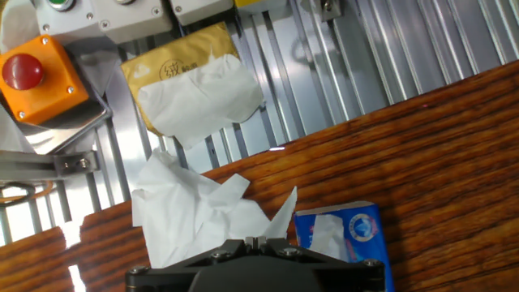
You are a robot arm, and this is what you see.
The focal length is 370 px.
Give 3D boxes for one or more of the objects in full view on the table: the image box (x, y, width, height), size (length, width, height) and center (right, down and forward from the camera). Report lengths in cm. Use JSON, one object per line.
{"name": "crumpled white tissue", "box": [138, 54, 126, 95], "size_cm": [13.2, 7.2, 6.3], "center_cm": [-6.6, -5.3, 45.1]}
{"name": "crumpled white tissue", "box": [132, 150, 165, 118], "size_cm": [19.4, 13.3, 3.5], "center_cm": [-6.6, 9.4, 44.9]}

